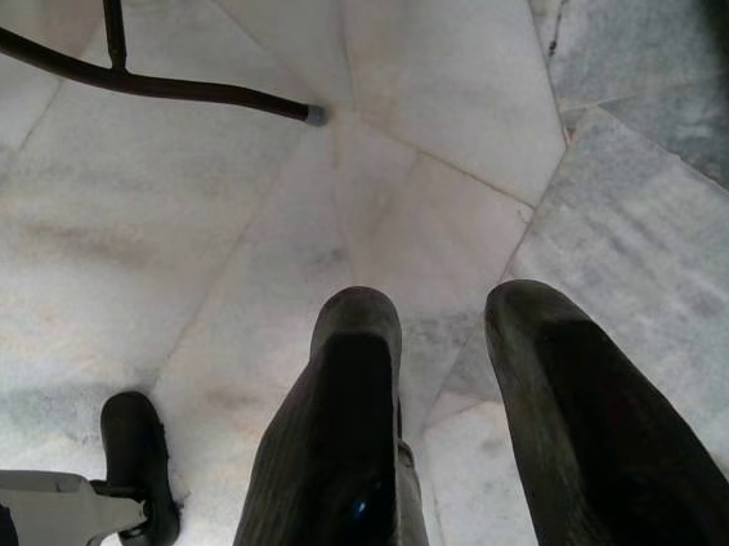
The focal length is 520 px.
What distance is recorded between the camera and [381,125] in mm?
664

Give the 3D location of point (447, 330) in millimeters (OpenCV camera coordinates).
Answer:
(104, 72, 646)

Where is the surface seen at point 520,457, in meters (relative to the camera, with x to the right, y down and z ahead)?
(0.025, 0.029, 0.081)

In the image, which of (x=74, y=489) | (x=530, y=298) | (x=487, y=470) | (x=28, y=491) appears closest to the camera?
(x=530, y=298)

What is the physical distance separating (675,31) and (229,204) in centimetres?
61.6

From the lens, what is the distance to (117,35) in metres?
0.531

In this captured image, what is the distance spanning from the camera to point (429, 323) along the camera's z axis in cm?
64.8

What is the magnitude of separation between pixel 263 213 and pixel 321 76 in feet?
0.632

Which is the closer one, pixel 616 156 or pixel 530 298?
pixel 530 298

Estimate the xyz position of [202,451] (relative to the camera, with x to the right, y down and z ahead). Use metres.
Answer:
(-0.200, 0.221, 0.639)

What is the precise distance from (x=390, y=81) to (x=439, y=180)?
5.67 inches

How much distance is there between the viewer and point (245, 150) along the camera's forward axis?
0.666 m

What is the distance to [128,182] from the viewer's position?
26.29 inches

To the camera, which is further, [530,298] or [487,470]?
[487,470]

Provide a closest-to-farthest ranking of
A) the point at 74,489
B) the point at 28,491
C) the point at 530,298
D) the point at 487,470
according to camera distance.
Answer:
1. the point at 530,298
2. the point at 28,491
3. the point at 74,489
4. the point at 487,470

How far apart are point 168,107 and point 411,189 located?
0.333 m

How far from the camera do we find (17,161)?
0.678 metres

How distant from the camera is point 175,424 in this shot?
64.3 centimetres

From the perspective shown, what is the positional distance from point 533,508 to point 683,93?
2.451ft

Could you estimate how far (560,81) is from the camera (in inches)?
26.13

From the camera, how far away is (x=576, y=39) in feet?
2.190

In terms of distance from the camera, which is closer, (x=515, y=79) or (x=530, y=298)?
(x=530, y=298)

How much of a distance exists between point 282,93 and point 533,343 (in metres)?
0.653
